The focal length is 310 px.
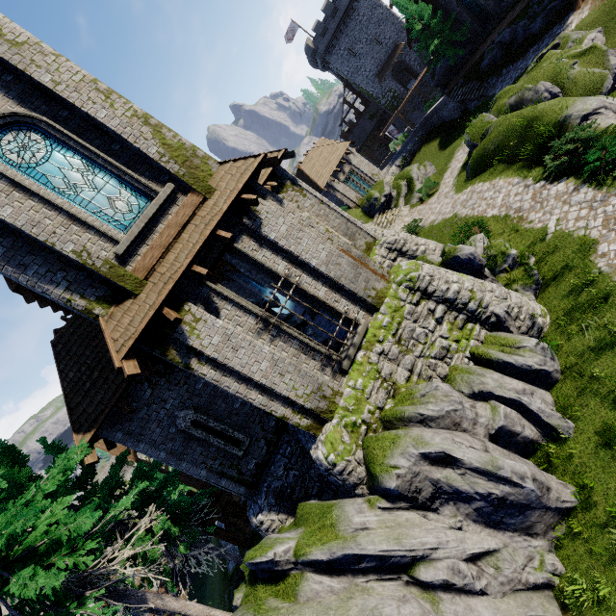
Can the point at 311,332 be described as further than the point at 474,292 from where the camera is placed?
Yes

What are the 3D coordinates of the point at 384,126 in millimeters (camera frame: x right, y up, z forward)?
(12989, 30797, 52281)

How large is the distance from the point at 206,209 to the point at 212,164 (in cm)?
174

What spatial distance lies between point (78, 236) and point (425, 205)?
2327 cm

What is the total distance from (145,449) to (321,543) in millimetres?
6380

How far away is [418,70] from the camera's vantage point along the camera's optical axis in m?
48.0

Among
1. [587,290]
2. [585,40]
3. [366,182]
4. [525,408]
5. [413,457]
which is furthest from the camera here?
[366,182]

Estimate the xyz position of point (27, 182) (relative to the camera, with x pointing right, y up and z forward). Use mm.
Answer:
(-6974, 3122, 7656)

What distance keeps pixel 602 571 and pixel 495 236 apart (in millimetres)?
12274

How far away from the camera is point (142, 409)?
1027cm

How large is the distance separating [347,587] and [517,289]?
1099cm

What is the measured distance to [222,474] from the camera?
1074cm

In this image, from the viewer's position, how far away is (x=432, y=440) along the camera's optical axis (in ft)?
25.2

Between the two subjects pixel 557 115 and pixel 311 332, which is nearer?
pixel 311 332

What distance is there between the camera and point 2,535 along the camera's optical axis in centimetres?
521

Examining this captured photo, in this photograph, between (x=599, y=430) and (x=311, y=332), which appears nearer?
(x=599, y=430)

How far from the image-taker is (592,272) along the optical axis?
10016 millimetres

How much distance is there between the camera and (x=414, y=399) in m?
8.80

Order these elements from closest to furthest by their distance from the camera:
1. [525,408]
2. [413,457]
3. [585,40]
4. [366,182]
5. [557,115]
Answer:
[413,457], [525,408], [557,115], [585,40], [366,182]

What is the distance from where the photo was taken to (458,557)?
7062 mm

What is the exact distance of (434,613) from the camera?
673 cm

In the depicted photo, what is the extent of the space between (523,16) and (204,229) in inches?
1325

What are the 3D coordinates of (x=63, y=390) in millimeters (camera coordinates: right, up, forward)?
(-7984, -2682, 10039)
